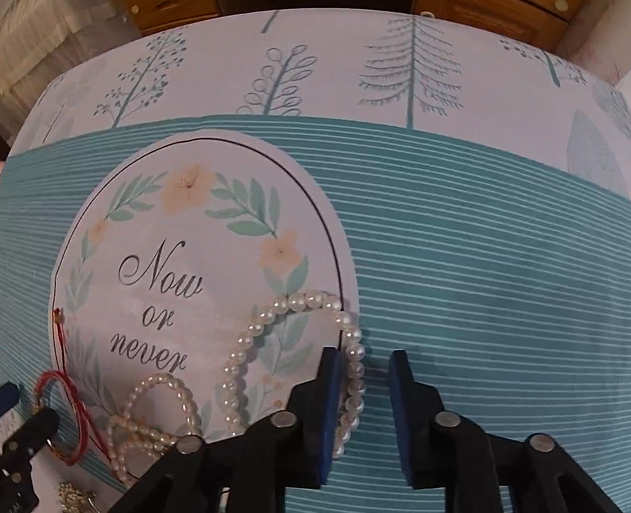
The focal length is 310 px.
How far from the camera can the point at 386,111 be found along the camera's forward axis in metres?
0.140

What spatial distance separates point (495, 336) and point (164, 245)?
0.489 feet

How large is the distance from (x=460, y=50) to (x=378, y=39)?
5.2 centimetres

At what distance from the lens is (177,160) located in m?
0.147

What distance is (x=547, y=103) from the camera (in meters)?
0.135

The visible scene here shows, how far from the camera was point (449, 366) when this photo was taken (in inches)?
4.11

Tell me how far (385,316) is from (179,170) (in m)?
0.121

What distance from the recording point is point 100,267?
0.136 meters

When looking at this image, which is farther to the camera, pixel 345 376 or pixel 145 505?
pixel 345 376

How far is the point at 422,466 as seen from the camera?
59mm

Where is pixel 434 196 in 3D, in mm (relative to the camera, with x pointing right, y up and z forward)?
(50, 26, 124)

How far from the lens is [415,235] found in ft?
0.395

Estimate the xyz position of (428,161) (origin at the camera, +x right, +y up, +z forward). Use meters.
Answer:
(0.050, 0.044, 0.129)

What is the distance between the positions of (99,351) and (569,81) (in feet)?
1.101

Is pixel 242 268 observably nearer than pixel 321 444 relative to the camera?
No

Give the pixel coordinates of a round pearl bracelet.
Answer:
(293, 357)

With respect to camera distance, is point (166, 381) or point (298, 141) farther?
point (298, 141)

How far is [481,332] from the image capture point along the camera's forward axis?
4.18 inches
